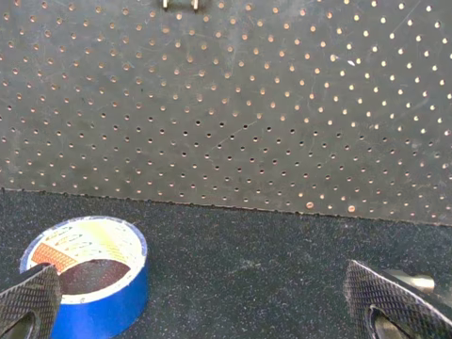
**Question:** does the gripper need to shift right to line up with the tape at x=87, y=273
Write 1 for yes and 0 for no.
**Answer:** 0

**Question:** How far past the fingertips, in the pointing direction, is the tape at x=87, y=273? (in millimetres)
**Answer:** 110

